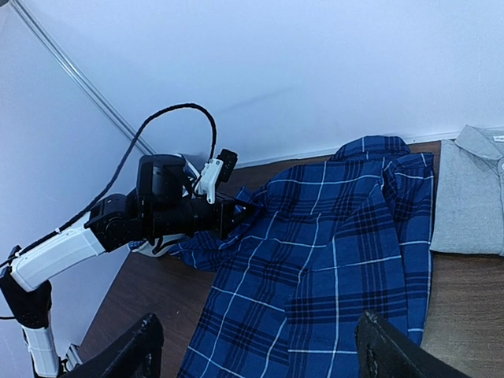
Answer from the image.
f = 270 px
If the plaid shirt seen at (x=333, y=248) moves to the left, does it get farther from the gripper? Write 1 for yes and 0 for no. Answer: 0
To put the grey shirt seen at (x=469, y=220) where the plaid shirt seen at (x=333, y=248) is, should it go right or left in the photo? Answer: left
